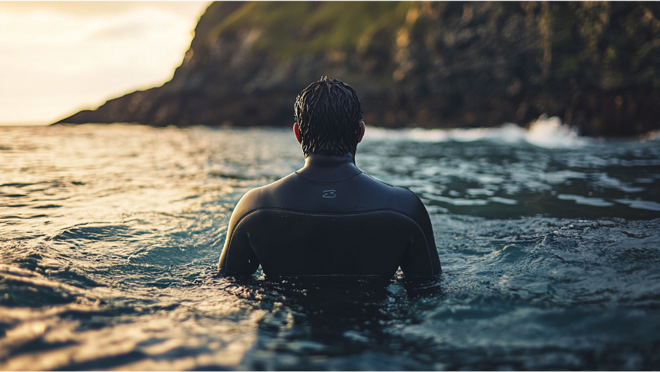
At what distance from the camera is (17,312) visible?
7.97 ft

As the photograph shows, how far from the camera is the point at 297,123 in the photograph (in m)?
2.80

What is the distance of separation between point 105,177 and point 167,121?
69.7 meters

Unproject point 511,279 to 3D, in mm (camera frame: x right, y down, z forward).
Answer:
(1477, 758, 3369)

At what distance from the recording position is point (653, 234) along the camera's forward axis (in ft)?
14.5

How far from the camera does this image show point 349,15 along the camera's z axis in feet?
228

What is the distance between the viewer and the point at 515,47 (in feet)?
108

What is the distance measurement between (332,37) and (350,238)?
68.7 metres

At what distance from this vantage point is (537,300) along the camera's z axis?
9.21 feet

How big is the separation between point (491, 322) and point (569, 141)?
77.2 ft

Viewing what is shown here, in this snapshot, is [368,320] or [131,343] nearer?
[131,343]

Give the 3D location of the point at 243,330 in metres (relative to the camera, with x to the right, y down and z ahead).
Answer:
(-0.50, 0.84, 2.40)

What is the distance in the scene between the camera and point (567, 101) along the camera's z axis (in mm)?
27641

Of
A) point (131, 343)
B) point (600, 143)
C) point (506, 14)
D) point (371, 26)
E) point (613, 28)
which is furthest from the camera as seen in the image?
point (371, 26)

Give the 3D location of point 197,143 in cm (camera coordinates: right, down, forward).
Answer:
(-887, -288, 2770)

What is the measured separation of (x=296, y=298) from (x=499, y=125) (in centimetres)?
3386

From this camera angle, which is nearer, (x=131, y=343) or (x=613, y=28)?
(x=131, y=343)

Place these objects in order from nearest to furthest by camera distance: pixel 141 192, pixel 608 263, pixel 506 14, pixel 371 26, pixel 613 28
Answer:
pixel 608 263 < pixel 141 192 < pixel 613 28 < pixel 506 14 < pixel 371 26

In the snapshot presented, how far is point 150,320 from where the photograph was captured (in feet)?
8.29

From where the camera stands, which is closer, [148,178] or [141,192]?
[141,192]

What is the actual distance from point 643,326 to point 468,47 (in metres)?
38.9

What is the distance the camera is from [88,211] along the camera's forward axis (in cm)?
649

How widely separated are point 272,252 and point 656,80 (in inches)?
1070
